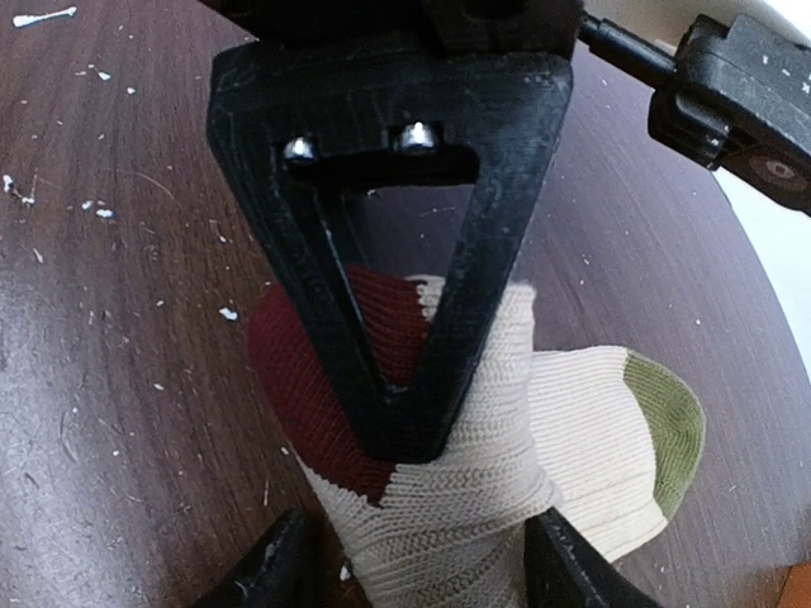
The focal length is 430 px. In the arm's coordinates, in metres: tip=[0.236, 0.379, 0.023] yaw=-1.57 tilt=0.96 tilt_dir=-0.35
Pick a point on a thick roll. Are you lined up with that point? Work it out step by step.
Thick roll: at (469, 508)
Spot straight below the gripper: (418, 531)
Offset right in the picture ~ 0.003 m
Offset up in the picture ~ 0.006 m
Picture right, in the arm's axes = (cos(yaw), sin(yaw)) = (cos(-1.57), sin(-1.57)) = (0.001, -1.000)
Picture up, in the arm's axes = (-sin(yaw), cos(yaw)) = (1.000, 0.001)
Move = offset right * picture right + offset up * picture up = 0.003 * (0.001, -1.000) + 0.006 * (1.000, 0.001) = (0.006, -0.003) m
Target = tip + move = (0.236, 0.379) + (0.006, -0.003) = (0.242, 0.376) m
Distance to move = sqrt(0.006**2 + (-0.003)**2) = 0.007 m
Lined up (within 0.02 m)? 0.007 < 0.02, so yes
